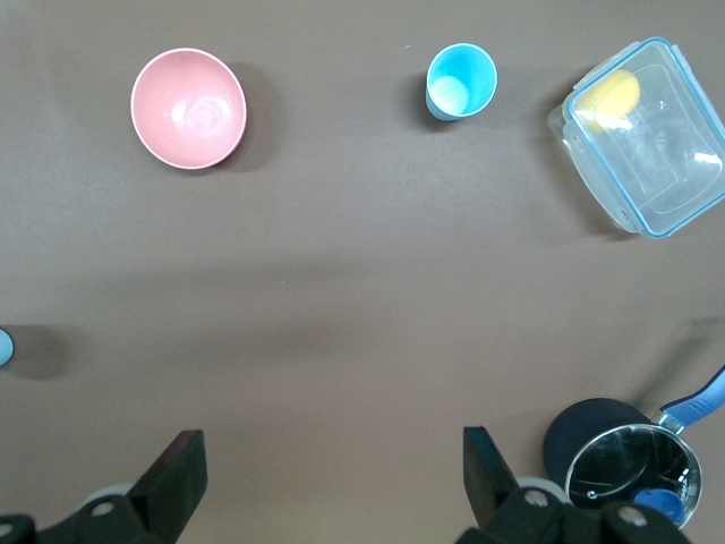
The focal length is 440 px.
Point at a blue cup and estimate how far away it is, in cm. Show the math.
Location: (461, 79)
Edges: (426, 82), (496, 82)
Size in pixels = 496 − 426 = 70 px
Physical size ≈ 8.3 cm
Distance from the camera = focal length × physical size / size in pixels = 440 × 8.3 / 70 = 52.2 cm
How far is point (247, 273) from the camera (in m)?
0.585
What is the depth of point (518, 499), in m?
0.105
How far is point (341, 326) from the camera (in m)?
0.597
